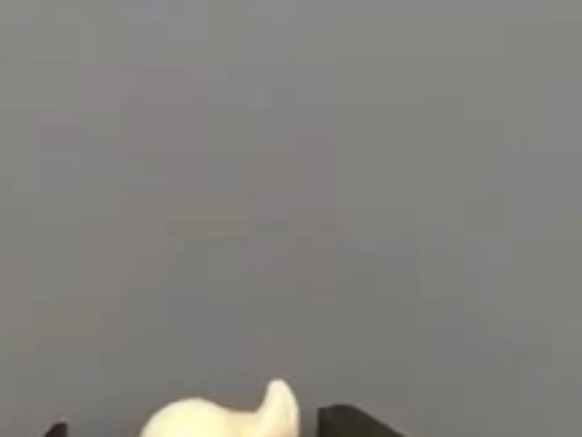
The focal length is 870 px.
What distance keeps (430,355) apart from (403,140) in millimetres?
30

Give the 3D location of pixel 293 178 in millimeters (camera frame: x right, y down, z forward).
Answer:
(0, -5, 121)

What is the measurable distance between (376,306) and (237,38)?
0.139 ft

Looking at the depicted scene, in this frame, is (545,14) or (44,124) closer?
(44,124)

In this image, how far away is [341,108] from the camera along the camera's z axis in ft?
0.41

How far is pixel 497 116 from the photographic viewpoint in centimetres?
13.1

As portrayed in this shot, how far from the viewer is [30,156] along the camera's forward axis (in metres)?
0.11

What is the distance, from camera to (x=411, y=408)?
0.11 m

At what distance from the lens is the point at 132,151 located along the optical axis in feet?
0.38

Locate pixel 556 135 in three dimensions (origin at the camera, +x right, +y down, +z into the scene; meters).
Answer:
(0.035, -0.011, 0.132)

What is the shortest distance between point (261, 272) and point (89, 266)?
0.02 m

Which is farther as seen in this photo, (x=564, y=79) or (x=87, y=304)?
(x=564, y=79)

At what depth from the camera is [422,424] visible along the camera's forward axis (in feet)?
0.37

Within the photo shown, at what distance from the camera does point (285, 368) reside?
0.11 metres

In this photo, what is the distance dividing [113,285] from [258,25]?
0.144ft

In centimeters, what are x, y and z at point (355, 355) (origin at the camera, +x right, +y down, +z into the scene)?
(0.8, 1.7, 11.4)

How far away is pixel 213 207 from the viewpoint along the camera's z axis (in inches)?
4.59

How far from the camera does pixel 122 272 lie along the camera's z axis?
0.11 m

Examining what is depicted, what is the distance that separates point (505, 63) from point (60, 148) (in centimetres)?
6.4

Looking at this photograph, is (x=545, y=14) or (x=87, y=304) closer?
(x=87, y=304)
